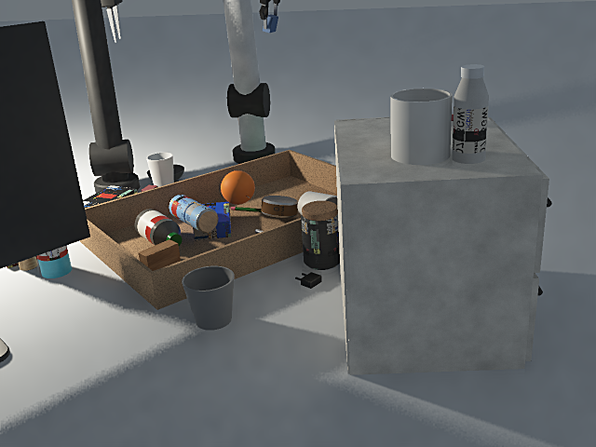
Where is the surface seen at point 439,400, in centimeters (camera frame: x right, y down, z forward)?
(19.7, 24.7, 90.2)

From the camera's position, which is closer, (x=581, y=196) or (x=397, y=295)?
(x=397, y=295)

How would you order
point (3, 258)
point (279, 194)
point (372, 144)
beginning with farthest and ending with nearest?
point (279, 194), point (3, 258), point (372, 144)

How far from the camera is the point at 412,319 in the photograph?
3.037 ft

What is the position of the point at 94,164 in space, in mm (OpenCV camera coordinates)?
(-530, -154, 1688)

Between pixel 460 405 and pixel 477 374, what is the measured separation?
76mm

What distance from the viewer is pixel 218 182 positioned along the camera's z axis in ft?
5.40

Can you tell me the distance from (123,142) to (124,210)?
0.27m

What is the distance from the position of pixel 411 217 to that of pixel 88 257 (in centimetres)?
80.9

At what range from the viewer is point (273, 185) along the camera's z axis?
1.72 m

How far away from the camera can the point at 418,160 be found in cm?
89.6

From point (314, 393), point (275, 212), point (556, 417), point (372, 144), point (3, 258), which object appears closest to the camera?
point (556, 417)

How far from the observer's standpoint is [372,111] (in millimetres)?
2377

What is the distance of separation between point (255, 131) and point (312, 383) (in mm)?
1063

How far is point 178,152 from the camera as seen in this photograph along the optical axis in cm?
206.2

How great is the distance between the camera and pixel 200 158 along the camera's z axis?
198.5cm

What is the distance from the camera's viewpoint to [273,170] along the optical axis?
1741 mm

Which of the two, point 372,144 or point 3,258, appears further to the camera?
point 3,258

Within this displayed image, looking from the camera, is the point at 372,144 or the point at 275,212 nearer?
the point at 372,144

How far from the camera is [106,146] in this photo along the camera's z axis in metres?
1.69

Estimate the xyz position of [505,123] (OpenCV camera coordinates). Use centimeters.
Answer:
(68.0, -32.9, 212.5)

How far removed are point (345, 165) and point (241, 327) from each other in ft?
1.18
